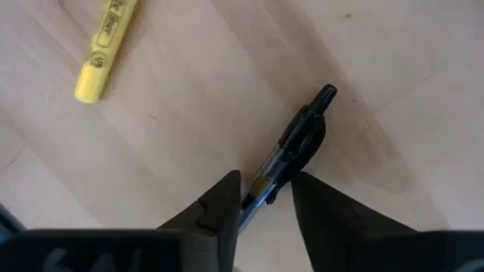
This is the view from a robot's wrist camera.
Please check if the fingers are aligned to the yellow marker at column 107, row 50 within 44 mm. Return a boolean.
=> False
